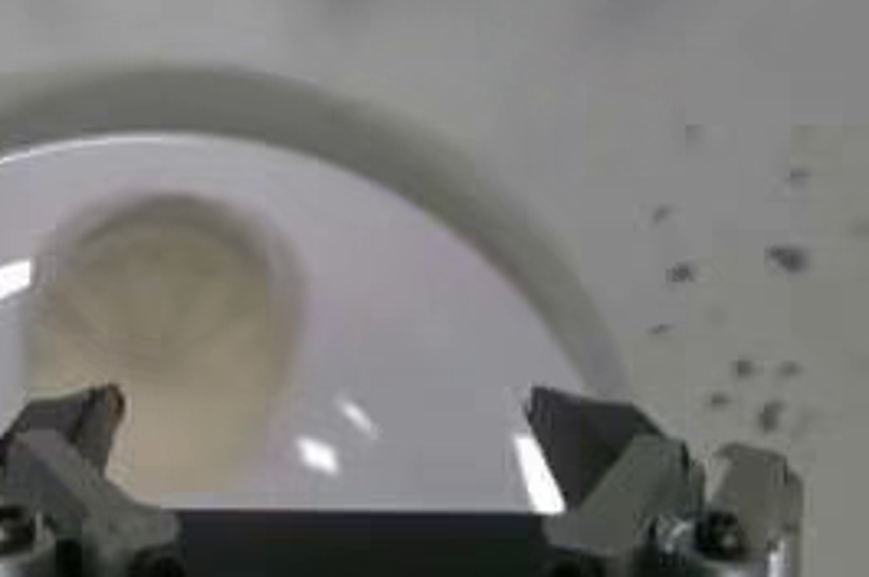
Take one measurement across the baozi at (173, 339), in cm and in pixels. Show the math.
Actual size ≈ 8.8 cm
Edges: (64, 234), (265, 427)
Size in pixels = √((265 − 64)² + (427 − 234)²) = 279 px
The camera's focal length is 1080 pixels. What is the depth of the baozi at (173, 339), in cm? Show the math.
Depth = focal length × actual size / size in pixels = 1080 × 8.8 / 279 = 34.1 cm
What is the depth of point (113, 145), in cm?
32.8
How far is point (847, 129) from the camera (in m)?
0.37
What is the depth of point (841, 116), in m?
0.37
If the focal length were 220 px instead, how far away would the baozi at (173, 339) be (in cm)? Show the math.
Depth = focal length × actual size / size in pixels = 220 × 8.8 / 279 = 6.9 cm
